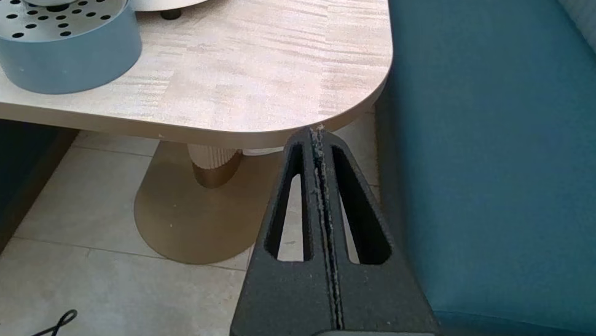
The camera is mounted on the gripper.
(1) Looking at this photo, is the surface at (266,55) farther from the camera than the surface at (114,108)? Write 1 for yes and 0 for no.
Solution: 1
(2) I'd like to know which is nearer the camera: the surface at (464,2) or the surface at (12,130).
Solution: Going with the surface at (12,130).
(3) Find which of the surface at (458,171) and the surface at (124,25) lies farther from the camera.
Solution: The surface at (458,171) lies farther out.
